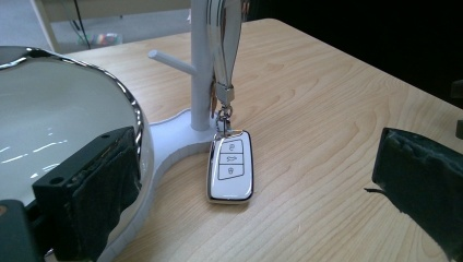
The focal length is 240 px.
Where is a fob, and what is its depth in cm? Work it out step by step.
Position in the image: (230, 176)
Edge pixels: (230, 132), (230, 203)
Span in the image = 203 - 132 = 71 px
True span ≈ 6.4 cm
Depth = focal length · true span / span in the image = 240 · 6.4 / 71 = 21.6 cm
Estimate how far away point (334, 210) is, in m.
0.217
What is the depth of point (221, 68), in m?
0.197
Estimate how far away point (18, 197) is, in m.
0.154
